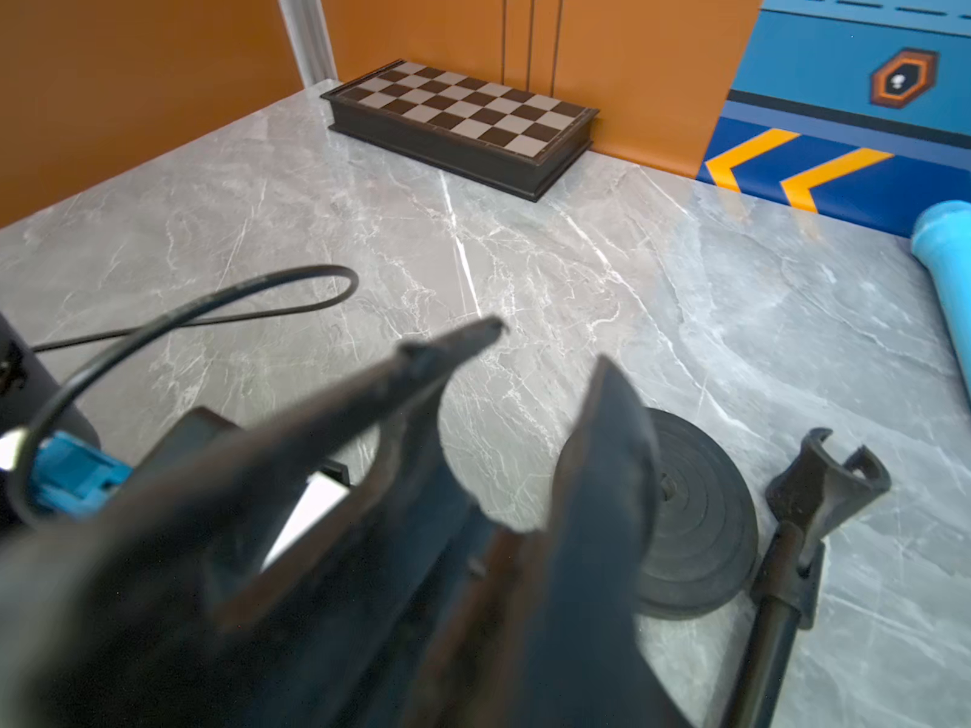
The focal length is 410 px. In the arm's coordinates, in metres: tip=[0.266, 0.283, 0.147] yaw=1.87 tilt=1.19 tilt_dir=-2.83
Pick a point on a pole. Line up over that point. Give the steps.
Pole: at (772, 617)
Going straight down, the gripper lands at: (499, 669)
Error right in the image ≈ 0.126 m
Error up in the image ≈ 0.017 m
Image right, in the arm's axes = (cos(yaw), sin(yaw)) = (cos(1.87), sin(1.87)) = (-0.295, 0.956)
Image up, in the arm's axes = (-sin(yaw), cos(yaw)) = (-0.956, -0.295)
Move = error right · image right + error up · image up = 0.126 · (-0.295, 0.956) + 0.017 · (-0.956, -0.295) = (-0.053, 0.115) m
Target = tip + move = (0.266, 0.283) + (-0.053, 0.115) = (0.213, 0.398) m
Distance to move = √((-0.053)² + 0.115²) = 0.127 m
Lined up already (within 0.02 m)? 0.127 ≥ 0.02, so no
